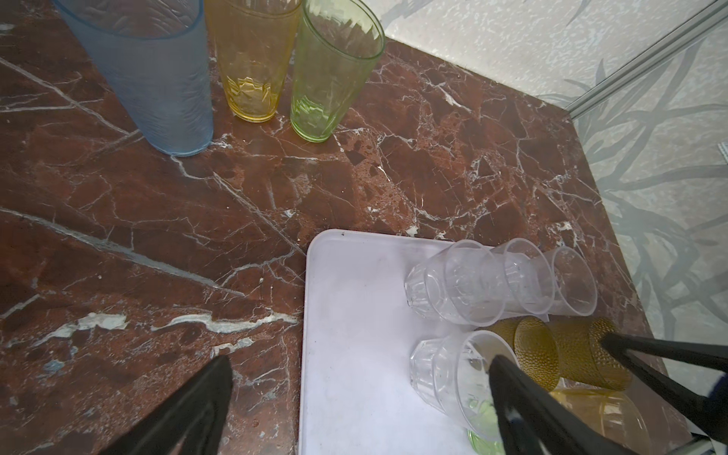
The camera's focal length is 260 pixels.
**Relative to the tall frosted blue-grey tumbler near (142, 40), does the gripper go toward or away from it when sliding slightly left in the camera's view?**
Toward.

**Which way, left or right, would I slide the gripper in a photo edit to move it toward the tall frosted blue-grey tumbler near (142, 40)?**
Left.

